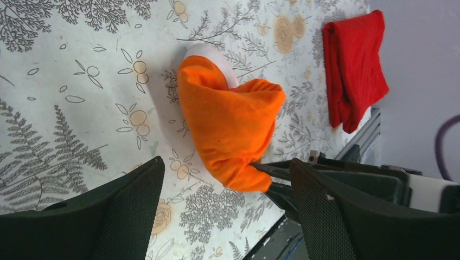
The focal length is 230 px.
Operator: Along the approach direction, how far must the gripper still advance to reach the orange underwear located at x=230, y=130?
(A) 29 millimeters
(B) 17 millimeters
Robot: (B)
